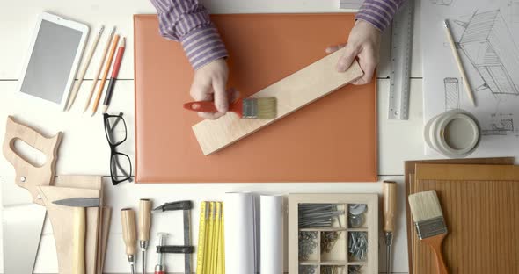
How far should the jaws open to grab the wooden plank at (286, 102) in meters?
0.07 metres or so.
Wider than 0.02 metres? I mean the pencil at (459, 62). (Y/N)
N.
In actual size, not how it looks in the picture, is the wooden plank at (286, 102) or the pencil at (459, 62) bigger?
The wooden plank is physically larger.
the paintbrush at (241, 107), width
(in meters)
That'd be about 0.03 metres.
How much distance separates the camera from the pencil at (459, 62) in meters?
It's 1.46 metres away.
